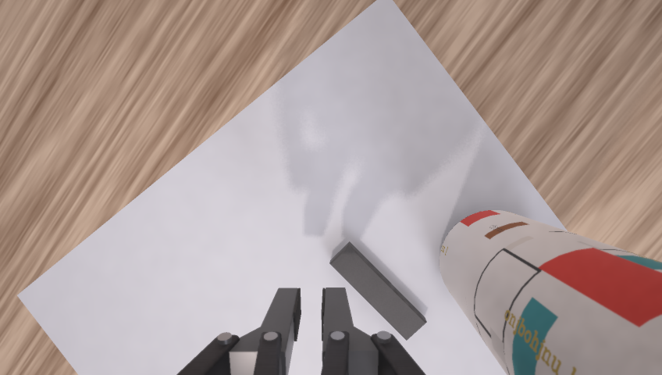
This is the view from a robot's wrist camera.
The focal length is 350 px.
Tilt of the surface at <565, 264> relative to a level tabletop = 90°
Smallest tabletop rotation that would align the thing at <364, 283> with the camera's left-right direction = 45°
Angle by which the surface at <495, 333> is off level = 90°
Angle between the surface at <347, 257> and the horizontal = 0°
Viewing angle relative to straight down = 6°
